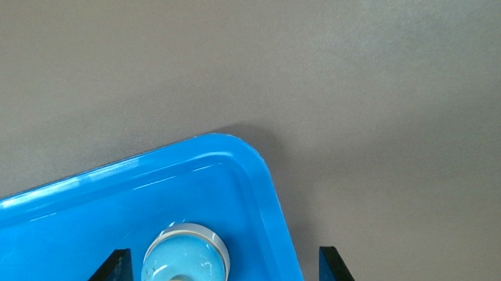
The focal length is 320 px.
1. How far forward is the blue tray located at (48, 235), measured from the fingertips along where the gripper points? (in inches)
Roughly 3.3 in ahead of the tips.
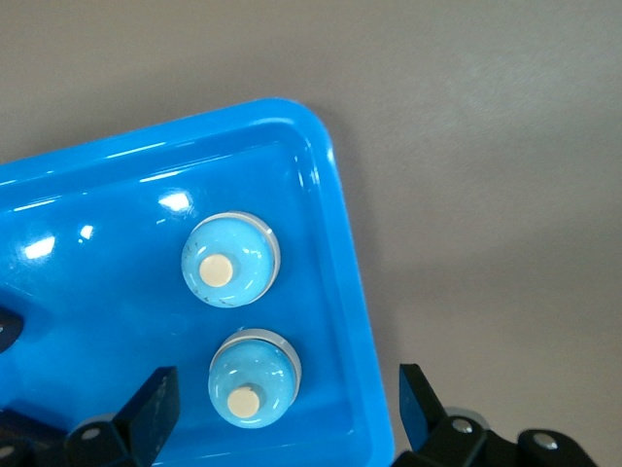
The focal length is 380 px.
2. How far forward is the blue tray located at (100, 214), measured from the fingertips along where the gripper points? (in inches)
Roughly 4.4 in ahead of the tips.
